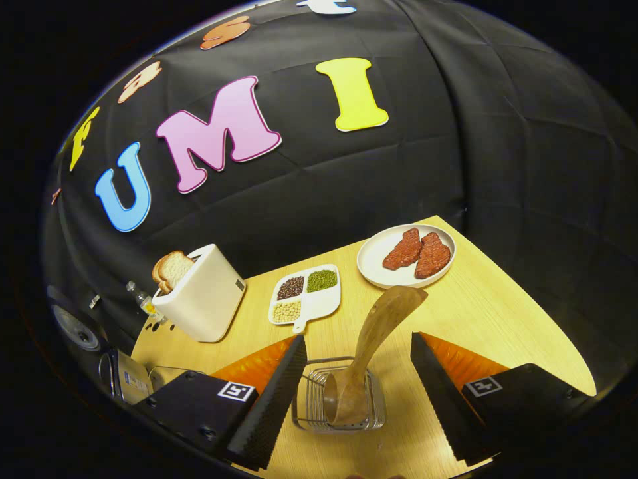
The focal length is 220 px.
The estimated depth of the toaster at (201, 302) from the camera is 0.39 meters.
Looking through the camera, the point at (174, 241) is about 0.61 meters away.
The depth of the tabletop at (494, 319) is 0.21 meters.
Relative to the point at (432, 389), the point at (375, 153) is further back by 0.52 meters.
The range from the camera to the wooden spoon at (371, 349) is 0.14 meters.
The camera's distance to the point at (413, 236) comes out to 0.45 meters.
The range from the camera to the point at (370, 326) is 0.13 meters.
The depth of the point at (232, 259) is 0.68 meters.
